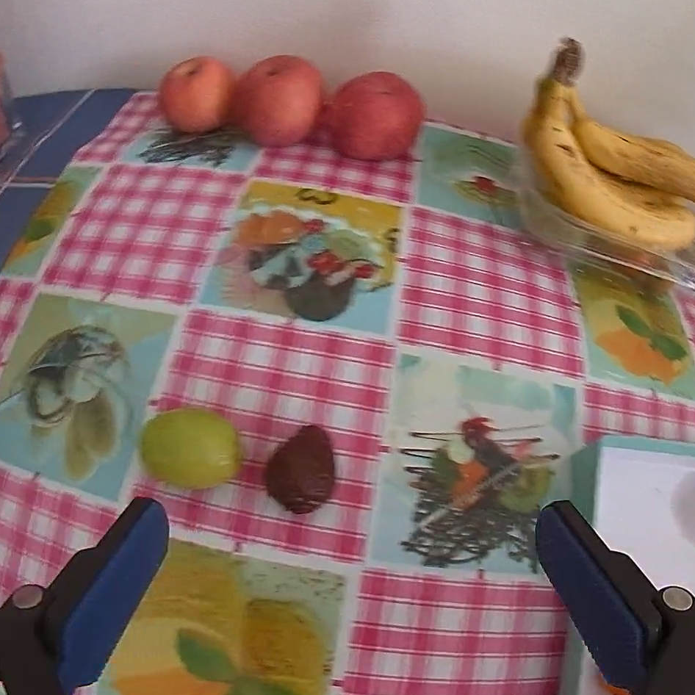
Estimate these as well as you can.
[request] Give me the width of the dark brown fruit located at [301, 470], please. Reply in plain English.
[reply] My estimate is 0.036 m.
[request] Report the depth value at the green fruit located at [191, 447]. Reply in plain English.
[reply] 0.194 m or so.
